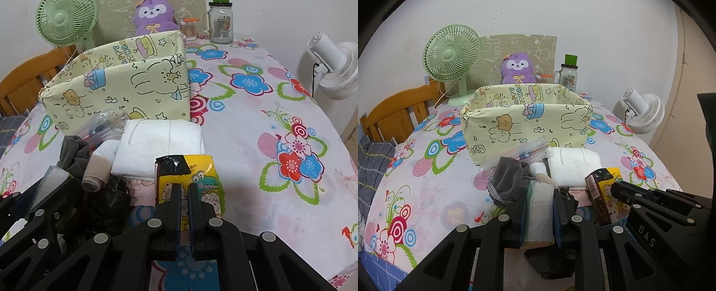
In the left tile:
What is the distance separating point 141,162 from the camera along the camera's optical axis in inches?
6.33

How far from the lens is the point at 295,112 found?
220 millimetres

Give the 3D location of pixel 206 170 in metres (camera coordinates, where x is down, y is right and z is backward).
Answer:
(0.020, 0.022, -0.133)

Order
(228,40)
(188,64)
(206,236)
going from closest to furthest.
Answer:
1. (206,236)
2. (188,64)
3. (228,40)

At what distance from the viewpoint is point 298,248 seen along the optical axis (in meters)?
0.107

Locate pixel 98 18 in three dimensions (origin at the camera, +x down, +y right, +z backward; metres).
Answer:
(-0.498, -0.320, -0.480)

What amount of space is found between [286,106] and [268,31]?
0.517 metres

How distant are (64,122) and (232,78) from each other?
0.297m

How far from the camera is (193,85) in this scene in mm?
293

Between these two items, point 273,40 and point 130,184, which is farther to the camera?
point 273,40

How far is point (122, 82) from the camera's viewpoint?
0.164m

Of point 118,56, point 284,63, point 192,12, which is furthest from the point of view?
point 284,63

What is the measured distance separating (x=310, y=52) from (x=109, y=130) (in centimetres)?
87.3

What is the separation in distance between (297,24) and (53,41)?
90.2 centimetres

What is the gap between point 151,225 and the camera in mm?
75

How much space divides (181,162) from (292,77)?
335 mm

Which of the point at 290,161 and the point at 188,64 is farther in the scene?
the point at 188,64

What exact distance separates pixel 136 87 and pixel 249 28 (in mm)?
610

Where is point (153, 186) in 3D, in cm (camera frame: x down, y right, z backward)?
(4.0, -2.5, -16.5)

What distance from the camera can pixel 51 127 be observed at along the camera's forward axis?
0.280 meters

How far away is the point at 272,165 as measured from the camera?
6.68 inches

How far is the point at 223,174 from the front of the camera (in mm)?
172

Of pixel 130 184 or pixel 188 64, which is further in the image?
pixel 188 64
